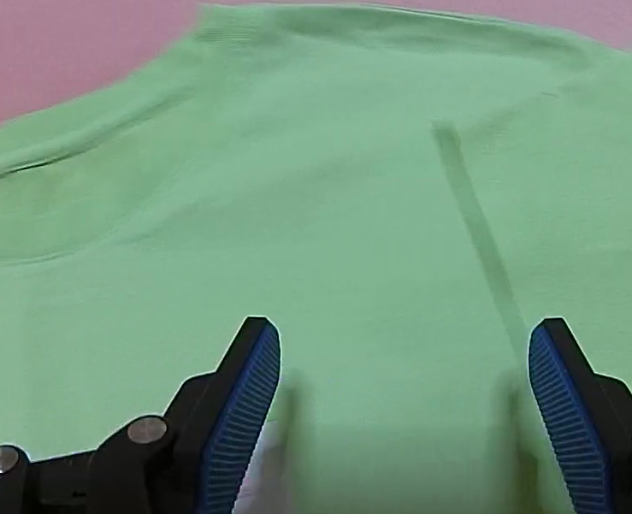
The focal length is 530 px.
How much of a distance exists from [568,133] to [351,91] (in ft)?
0.27

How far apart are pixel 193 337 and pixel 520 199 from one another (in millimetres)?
115

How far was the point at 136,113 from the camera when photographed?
19.4 centimetres

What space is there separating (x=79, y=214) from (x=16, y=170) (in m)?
0.04

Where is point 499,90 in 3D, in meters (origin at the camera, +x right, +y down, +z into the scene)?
(0.068, -0.062, 0.181)

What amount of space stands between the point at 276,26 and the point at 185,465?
17.2cm

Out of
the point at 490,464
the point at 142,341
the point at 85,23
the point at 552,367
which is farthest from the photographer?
the point at 85,23

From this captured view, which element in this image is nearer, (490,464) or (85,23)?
(490,464)

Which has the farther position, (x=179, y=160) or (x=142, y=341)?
(x=179, y=160)

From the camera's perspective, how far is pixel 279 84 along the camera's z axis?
0.629ft

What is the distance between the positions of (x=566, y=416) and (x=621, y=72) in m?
0.16

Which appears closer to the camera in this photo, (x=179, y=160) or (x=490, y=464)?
(x=490, y=464)

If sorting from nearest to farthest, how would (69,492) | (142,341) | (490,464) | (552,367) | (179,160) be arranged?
(69,492) → (552,367) → (490,464) → (142,341) → (179,160)

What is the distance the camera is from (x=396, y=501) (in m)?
0.14

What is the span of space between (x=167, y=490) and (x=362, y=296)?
3.91 inches

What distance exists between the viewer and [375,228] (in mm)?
169

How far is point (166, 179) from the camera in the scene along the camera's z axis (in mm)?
183

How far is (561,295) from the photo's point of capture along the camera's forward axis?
15.3cm

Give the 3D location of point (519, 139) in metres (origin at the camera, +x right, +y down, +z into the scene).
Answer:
(0.072, -0.041, 0.173)

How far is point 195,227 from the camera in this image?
0.18m

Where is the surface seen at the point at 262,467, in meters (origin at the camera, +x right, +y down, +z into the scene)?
(-0.017, 0.062, 0.147)

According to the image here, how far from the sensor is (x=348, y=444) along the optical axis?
0.15m

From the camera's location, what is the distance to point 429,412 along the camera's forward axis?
147mm
